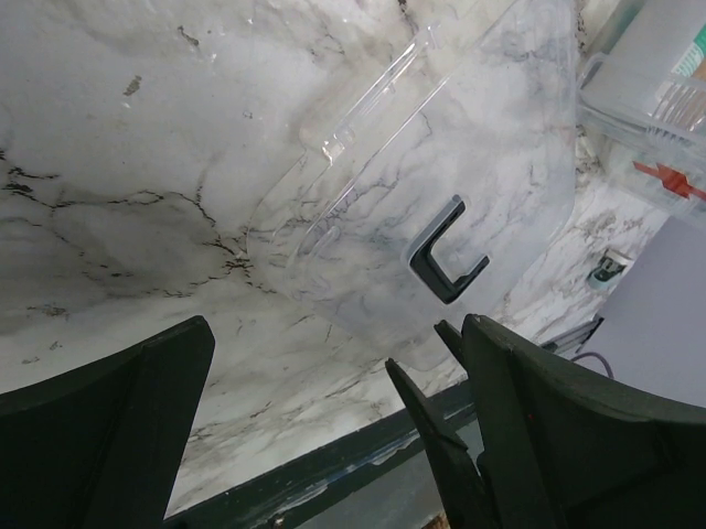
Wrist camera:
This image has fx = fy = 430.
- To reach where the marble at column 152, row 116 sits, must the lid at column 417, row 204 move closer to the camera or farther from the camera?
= closer
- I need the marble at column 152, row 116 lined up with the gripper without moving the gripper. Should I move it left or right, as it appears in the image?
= right
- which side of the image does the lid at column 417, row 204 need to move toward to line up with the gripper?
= left
